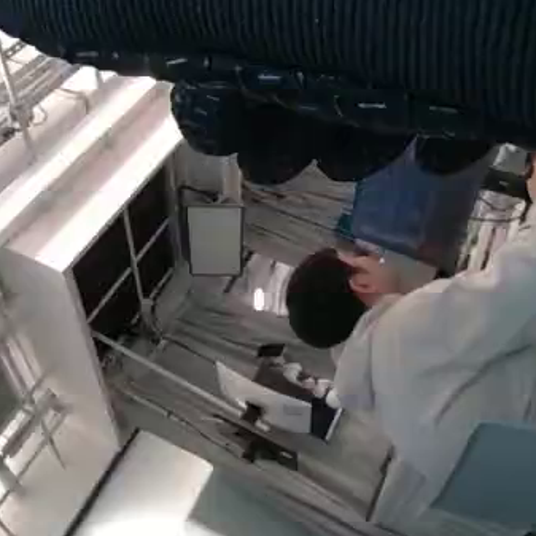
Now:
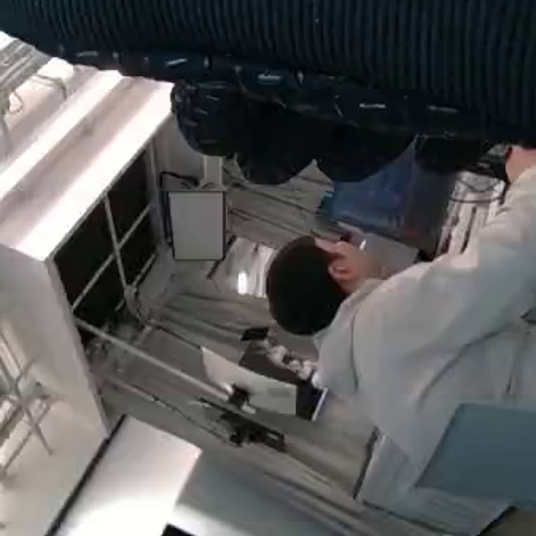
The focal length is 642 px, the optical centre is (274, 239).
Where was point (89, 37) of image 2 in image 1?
on the gripper
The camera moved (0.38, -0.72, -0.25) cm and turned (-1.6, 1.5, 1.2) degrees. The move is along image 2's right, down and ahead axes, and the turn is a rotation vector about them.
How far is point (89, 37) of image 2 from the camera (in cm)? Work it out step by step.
Same point in image 1: it moves with the camera, so can't triangulate
Depth ≈ 8.8 cm
